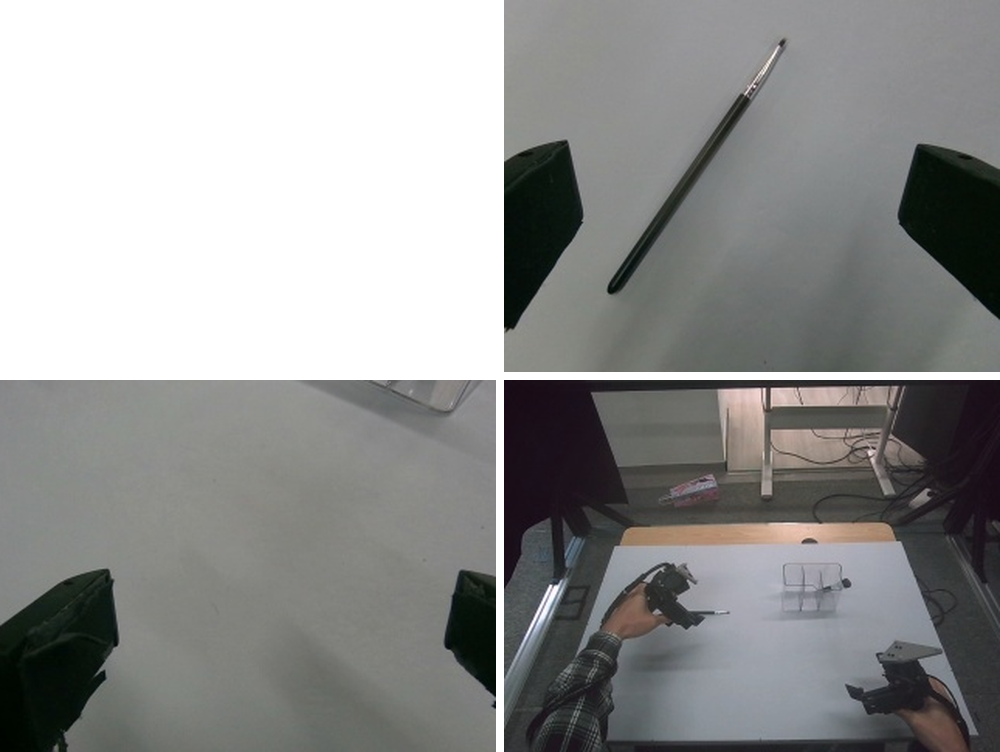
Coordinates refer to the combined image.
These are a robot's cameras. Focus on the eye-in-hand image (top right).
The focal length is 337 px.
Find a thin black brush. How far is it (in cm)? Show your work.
Position in the image: (690, 176)
Edge pixels: (610, 293), (785, 40)
Span in the image = √((785 - 610)² + (293 - 40)²) = 308 px
Physical span ≈ 14.9 cm
Depth = focal length · physical span / span in the image = 337 · 14.9 / 308 = 16.3 cm
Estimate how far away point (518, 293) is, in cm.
6.6
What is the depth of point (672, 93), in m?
0.167
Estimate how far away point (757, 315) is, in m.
0.155
